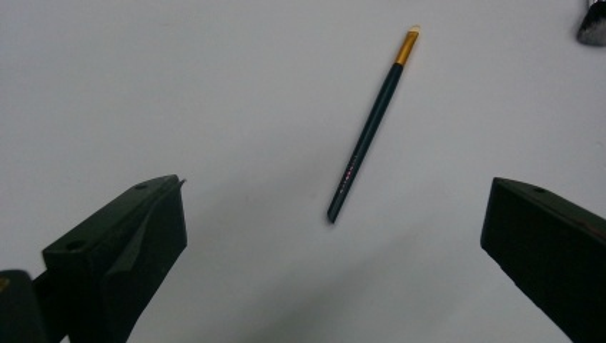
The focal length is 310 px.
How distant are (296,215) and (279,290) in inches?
1.39

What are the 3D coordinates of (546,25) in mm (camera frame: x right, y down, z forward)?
(180, -109, 228)

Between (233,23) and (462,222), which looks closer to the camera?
(462,222)

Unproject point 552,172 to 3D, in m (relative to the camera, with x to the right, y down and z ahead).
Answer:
(0.138, 0.000, 0.171)

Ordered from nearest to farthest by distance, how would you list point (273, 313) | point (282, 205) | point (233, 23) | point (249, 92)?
point (273, 313) < point (282, 205) < point (249, 92) < point (233, 23)

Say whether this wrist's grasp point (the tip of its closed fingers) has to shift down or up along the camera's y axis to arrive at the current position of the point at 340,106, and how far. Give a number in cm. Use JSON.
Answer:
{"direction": "up", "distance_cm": 4.6}

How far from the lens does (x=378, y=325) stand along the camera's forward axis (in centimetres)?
13.1

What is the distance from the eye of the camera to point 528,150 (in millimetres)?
176

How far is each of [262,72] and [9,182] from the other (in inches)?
5.48

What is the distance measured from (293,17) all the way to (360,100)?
8.2 cm

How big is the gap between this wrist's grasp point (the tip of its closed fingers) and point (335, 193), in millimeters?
41

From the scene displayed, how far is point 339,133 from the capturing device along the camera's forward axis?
0.568 feet

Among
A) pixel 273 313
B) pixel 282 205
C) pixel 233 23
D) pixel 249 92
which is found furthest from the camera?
pixel 233 23

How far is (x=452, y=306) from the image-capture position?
136mm

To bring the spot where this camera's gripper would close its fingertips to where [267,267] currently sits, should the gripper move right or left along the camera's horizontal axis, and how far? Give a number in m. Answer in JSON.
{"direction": "left", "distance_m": 0.025}

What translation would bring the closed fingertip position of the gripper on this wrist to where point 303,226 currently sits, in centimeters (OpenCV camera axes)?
(-0.9, 1.8, 3.4)

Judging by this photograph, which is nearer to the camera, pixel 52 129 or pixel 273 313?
pixel 273 313

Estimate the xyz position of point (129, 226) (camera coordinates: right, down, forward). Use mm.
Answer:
(-37, 12, 65)

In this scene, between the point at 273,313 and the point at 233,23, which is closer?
the point at 273,313

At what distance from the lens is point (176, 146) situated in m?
0.162

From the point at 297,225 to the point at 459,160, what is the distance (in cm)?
9.6

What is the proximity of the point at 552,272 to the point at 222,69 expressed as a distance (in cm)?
18.1

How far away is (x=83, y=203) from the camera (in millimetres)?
145

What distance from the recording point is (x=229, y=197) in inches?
5.96

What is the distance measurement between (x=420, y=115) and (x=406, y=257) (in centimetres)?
8.6

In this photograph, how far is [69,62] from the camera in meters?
0.183

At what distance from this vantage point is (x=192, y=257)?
137 millimetres
